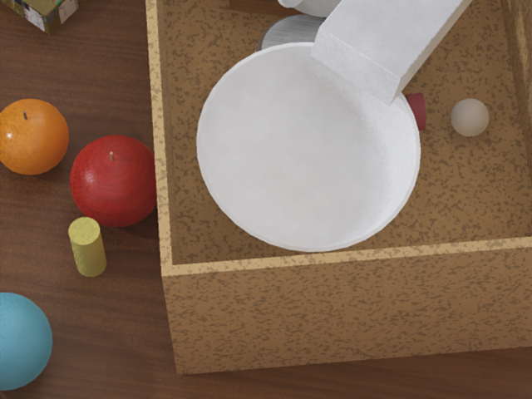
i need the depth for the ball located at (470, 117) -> 1.49m.
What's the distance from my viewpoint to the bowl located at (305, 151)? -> 1.40m.
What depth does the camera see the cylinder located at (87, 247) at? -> 1.42m.
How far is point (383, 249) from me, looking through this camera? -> 1.28m.
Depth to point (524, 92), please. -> 1.49m.
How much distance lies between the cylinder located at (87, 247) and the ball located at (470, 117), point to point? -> 0.32m.
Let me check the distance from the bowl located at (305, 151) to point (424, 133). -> 0.16m.
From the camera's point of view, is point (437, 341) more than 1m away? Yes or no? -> Yes.
